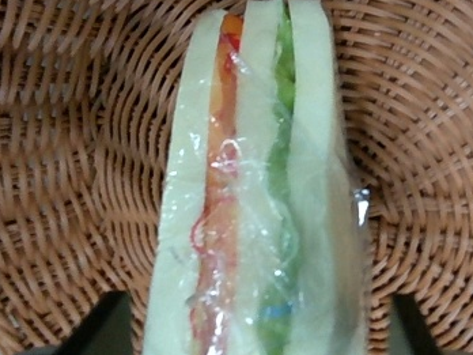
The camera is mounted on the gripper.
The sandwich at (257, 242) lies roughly 4.0 cm from the fingertips.
